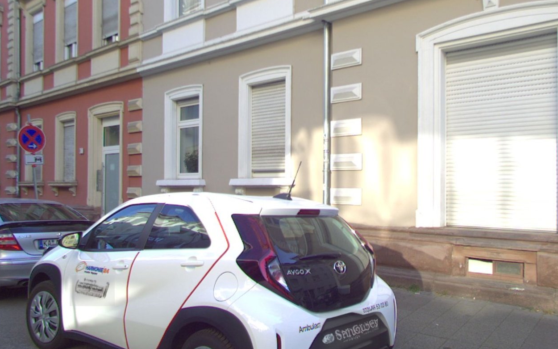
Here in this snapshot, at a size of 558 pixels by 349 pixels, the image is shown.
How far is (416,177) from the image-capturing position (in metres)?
6.30

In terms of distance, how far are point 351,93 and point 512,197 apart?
2696mm

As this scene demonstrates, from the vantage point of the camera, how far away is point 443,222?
6111mm

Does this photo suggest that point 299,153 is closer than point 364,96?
No

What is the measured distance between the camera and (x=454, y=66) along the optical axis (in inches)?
248

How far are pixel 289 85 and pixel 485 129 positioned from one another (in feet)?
11.3

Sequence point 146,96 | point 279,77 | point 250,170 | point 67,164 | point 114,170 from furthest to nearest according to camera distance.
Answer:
point 67,164
point 114,170
point 146,96
point 250,170
point 279,77

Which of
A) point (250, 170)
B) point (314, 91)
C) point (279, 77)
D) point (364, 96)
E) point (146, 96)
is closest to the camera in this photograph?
point (364, 96)

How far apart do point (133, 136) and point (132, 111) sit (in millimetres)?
615

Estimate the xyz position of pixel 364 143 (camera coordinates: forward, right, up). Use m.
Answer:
(6.82, 1.31, 0.46)

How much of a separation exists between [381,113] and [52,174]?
11.4 m

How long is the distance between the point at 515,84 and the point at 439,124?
1030 mm

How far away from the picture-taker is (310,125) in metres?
7.74

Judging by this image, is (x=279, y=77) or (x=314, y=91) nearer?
(x=314, y=91)

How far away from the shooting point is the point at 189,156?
10.6 meters

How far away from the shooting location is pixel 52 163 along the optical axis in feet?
45.9

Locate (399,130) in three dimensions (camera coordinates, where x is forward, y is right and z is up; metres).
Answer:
(6.46, 1.75, 0.62)

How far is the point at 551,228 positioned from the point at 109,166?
419 inches

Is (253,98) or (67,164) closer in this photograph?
(253,98)

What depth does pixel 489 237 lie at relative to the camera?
565 centimetres

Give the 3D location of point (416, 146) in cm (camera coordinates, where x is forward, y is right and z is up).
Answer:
(630, 195, 38)

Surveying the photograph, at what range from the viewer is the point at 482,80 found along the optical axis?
6013 mm

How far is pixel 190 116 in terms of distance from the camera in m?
10.7
